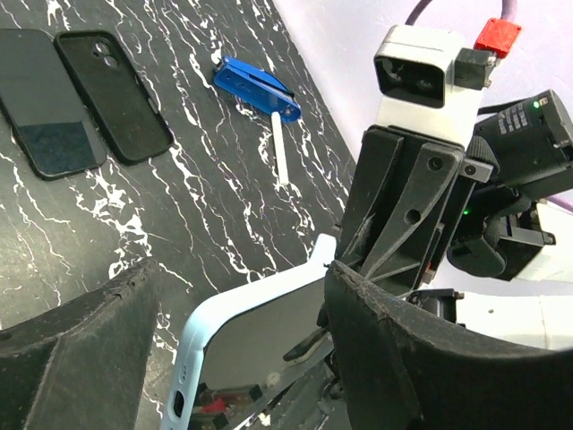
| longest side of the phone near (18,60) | 15.0 cm |
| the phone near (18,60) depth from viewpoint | 35.6 cm |
